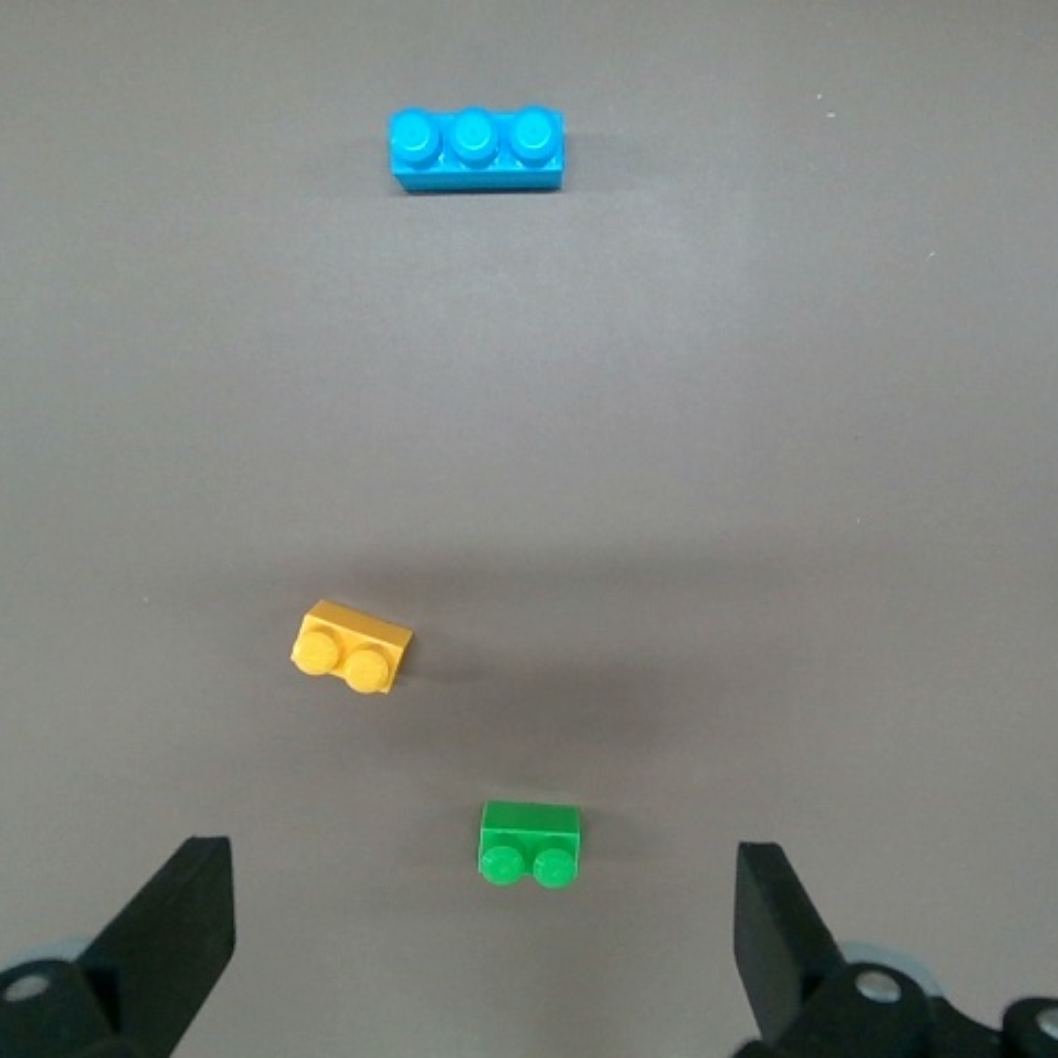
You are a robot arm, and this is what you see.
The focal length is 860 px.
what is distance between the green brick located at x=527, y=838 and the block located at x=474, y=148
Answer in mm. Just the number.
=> 403
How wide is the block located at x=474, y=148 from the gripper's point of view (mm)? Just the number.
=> 45
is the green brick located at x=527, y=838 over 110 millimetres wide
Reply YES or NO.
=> NO
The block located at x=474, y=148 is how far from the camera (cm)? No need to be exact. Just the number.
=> 45
